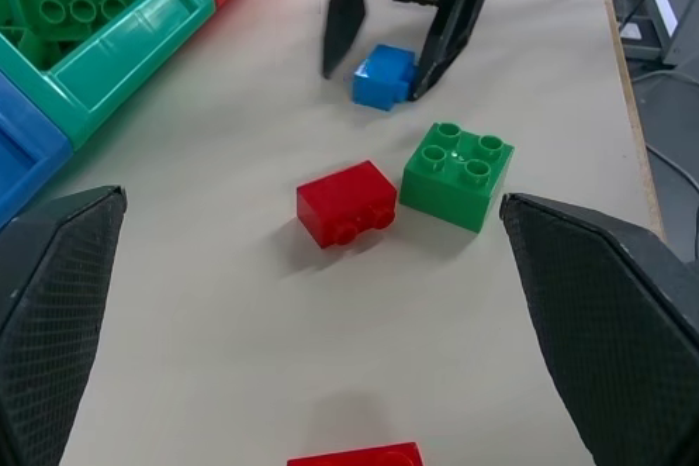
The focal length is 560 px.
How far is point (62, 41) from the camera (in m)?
0.284
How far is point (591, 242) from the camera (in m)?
0.076
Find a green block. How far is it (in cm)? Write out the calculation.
Location: (454, 172)
Edges: (412, 156), (499, 189)
Size in the image = √((499 − 412)² + (189 − 156)²) = 93 px
True size ≈ 3.3 cm
Distance from the camera = focal length × true size / size in the image = 560 × 3.3 / 93 = 19.9 cm
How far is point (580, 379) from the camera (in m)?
0.076
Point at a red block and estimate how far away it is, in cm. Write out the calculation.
Location: (346, 203)
Edges: (303, 222), (394, 188)
Size in the image = √((394 − 303)² + (222 − 188)²) = 97 px
True size ≈ 3.5 cm
Distance from the camera = focal length × true size / size in the image = 560 × 3.5 / 97 = 20.2 cm
